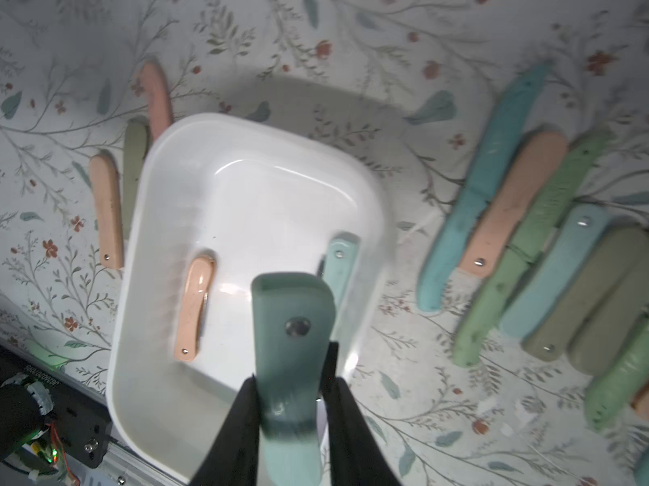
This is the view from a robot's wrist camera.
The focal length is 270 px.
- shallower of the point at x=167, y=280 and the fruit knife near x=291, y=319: The fruit knife near x=291, y=319
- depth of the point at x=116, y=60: 221 mm
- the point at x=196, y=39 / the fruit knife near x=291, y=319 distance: 240 mm
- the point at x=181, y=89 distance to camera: 219 mm
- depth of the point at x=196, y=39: 211 mm
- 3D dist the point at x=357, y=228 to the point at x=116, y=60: 250 mm
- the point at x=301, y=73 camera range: 207 mm
